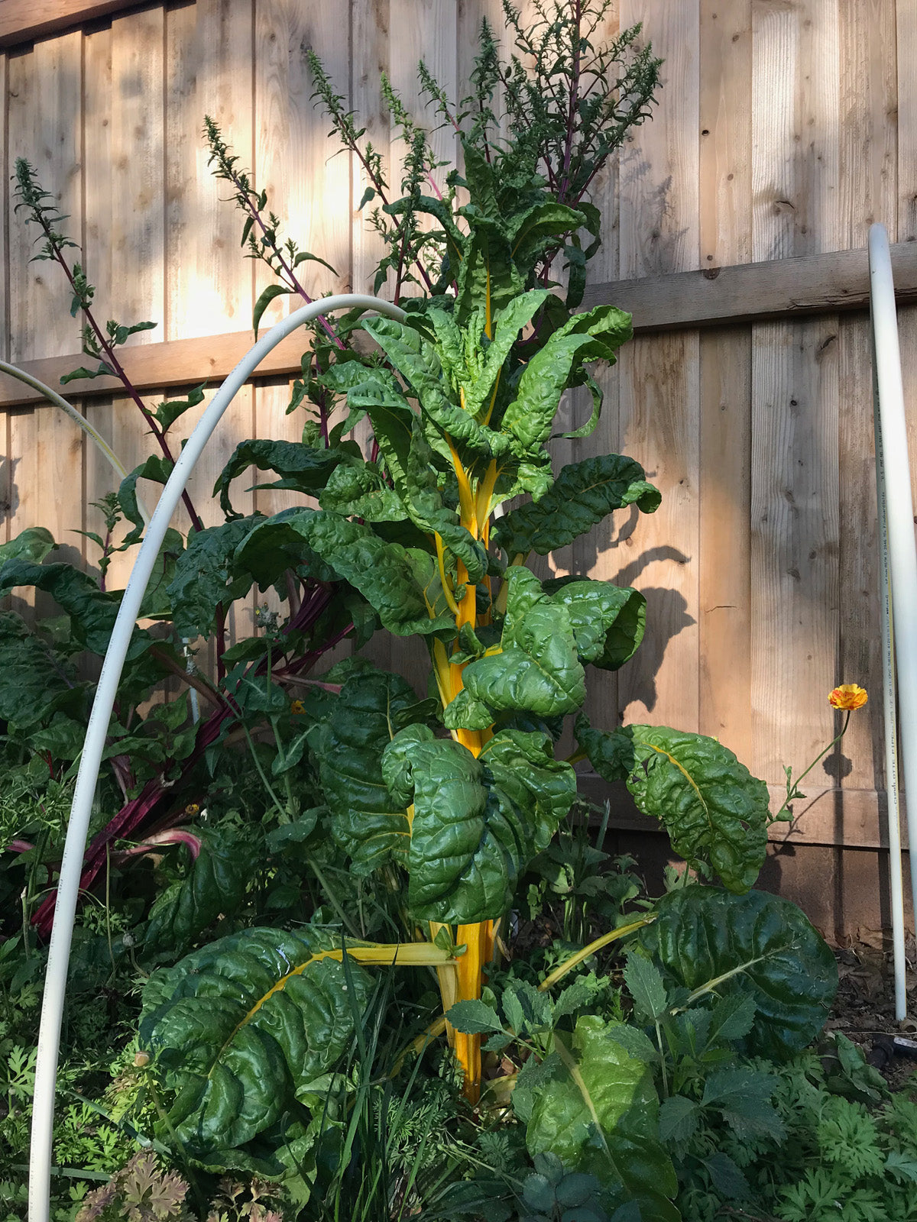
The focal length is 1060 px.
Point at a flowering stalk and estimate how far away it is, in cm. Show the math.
Pixel: (840, 703)
Opposite edges: (776, 822), (857, 686)
Apparent size = sqrt((857 - 776)**2 + (822 - 686)**2) = 158 px
Physical size ~ 22.3 cm
Distance = focal length * physical size / apparent size = 1060 * 22.3 / 158 = 149.6 cm
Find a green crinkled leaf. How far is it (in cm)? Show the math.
Pixel: (247, 1030)
Opposite edges: (169, 1118), (338, 935)
Apparent size = sqrt((338 - 169)**2 + (1118 - 935)**2) = 249 px
Physical size ~ 26.4 cm
Distance = focal length * physical size / apparent size = 1060 * 26.4 / 249 = 112.4 cm
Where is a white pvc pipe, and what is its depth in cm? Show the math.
Pixel: (889, 715)
Opposite edges: (870, 334), (899, 1018)
Apparent size = sqrt((899 - 870)**2 + (1018 - 334)**2) = 685 px
Physical size ~ 86.8 cm
Distance = focal length * physical size / apparent size = 1060 * 86.8 / 685 = 134.3 cm
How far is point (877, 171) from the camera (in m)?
1.613
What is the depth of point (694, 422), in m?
1.718
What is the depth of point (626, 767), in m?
1.240
